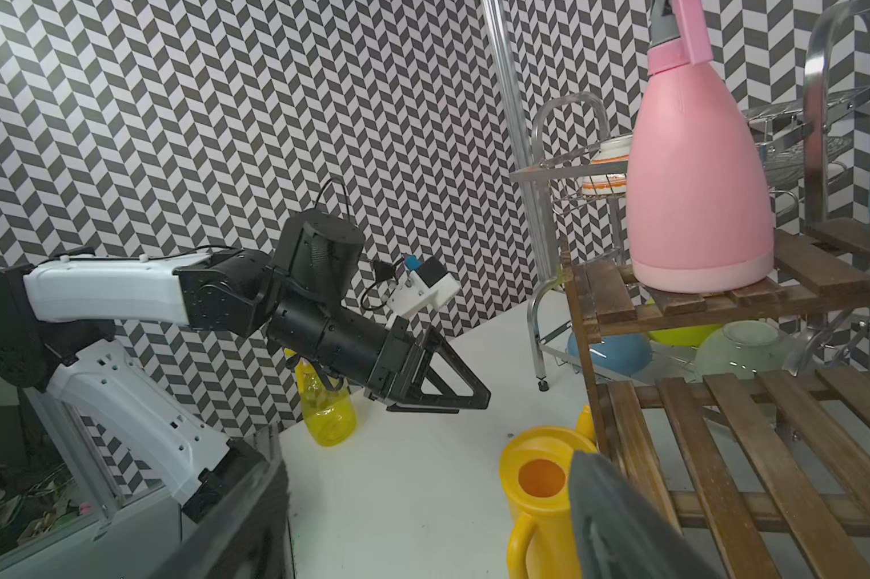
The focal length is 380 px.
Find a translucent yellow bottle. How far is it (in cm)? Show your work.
Pixel: (328, 411)
Opposite edges: (302, 408), (348, 391)
Apparent size = sqrt((348 - 302)^2 + (408 - 391)^2) = 49 px
True size: about 8.0 cm
Depth = focal length * true size / apparent size = 380 * 8.0 / 49 = 62.0 cm
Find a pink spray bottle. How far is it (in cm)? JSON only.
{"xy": [697, 179], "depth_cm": 23.1}
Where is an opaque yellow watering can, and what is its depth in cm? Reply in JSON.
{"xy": [537, 486], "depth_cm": 34.8}
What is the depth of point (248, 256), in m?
0.374
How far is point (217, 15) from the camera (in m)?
0.646
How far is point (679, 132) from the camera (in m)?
0.231
